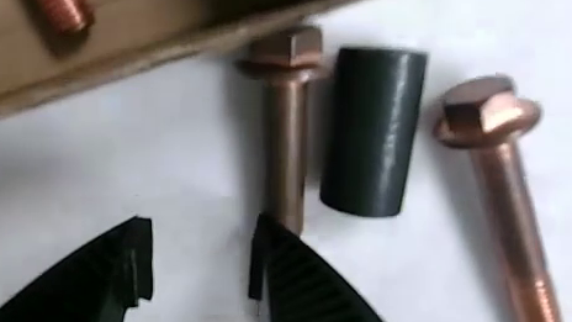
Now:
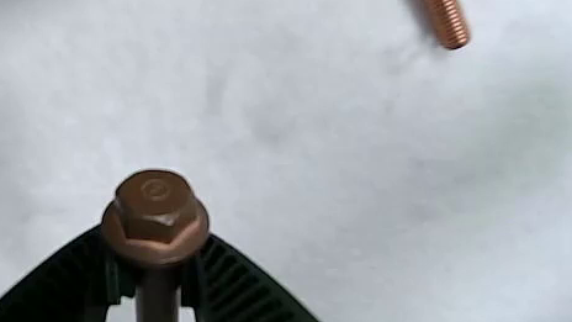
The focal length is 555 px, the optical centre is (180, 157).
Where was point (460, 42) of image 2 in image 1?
out of view
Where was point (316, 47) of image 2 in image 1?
out of view
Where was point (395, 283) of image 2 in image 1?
out of view
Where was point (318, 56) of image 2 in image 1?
out of view
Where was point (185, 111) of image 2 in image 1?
out of view
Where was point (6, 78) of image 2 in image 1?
out of view
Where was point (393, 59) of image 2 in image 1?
out of view
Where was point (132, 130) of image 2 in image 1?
out of view
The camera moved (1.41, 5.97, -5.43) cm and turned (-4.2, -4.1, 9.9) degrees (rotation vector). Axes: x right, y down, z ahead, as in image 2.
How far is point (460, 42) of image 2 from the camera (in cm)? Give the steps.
In image 1: out of view, so can't triangulate
Depth: about 18.2 cm
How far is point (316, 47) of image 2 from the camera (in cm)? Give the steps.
In image 1: out of view, so can't triangulate
Depth: about 19.0 cm
